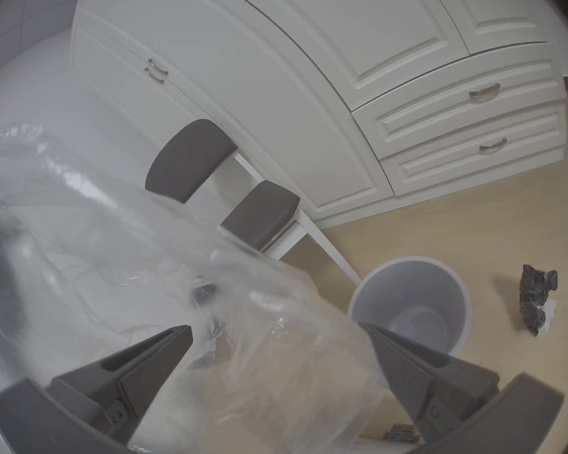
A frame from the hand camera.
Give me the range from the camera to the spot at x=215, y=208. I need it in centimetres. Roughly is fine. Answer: 109 cm.
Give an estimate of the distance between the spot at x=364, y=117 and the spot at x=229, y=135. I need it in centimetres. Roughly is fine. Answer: 49 cm.
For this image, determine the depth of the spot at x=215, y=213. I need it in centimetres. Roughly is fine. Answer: 113 cm.
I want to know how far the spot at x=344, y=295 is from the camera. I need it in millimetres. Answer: 626 mm.
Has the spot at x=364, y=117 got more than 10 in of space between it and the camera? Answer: Yes.
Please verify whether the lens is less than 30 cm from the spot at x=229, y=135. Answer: No.
